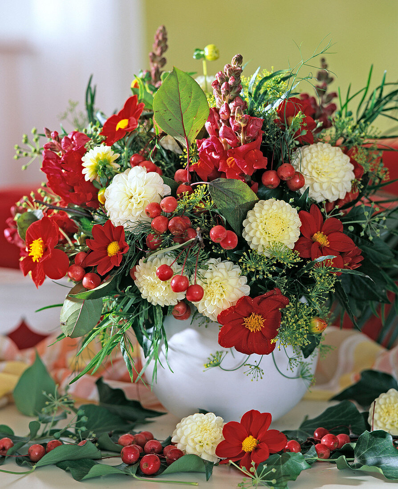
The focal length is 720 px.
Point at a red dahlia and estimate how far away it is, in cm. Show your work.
Pixel: (250, 440)
Edge pixels: (215, 452), (278, 430)
Size in the image = sqrt((278 - 215)**2 + (452 - 430)**2) = 67 px
Physical size ~ 6.5 cm
Distance = focal length * physical size / size in the image = 720 * 6.5 / 67 = 69.9 cm
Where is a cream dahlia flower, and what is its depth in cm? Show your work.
Pixel: (133, 195)
Edge pixels: (109, 217), (157, 174)
Size in the image = sqrt((157 - 109)**2 + (217 - 174)**2) = 64 px
Physical size ~ 6.4 cm
Distance = focal length * physical size / size in the image = 720 * 6.4 / 64 = 72.0 cm
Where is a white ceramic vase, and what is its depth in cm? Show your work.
Pixel: (221, 382)
Edge pixels: (151, 362), (304, 392)
Size in the image = sqrt((304 - 151)**2 + (392 - 362)**2) = 156 px
Physical size ~ 16.6 cm
Distance = focal length * physical size / size in the image = 720 * 16.6 / 156 = 76.6 cm
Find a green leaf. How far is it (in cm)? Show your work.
Pixel: (180, 106)
Edge pixels: (175, 67), (185, 146)
Size in the image = sqrt((185 - 175)**2 + (146 - 67)**2) = 80 px
Physical size ~ 7.8 cm
Distance = focal length * physical size / size in the image = 720 * 7.8 / 80 = 70.2 cm
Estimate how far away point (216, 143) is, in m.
0.715
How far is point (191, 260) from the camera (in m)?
0.724
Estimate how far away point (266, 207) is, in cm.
70.6
